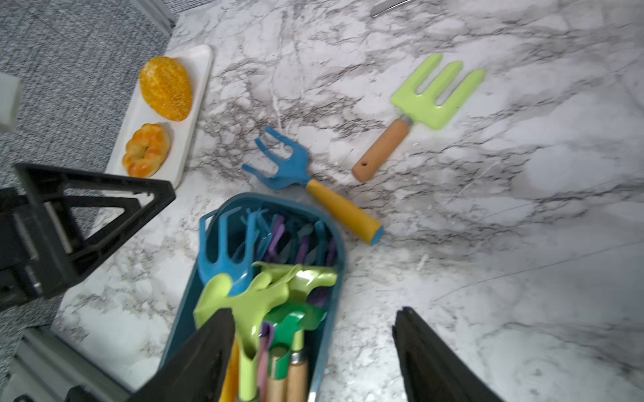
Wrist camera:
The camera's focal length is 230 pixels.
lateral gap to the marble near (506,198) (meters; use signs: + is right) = +0.190
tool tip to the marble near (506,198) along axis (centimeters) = 13.8
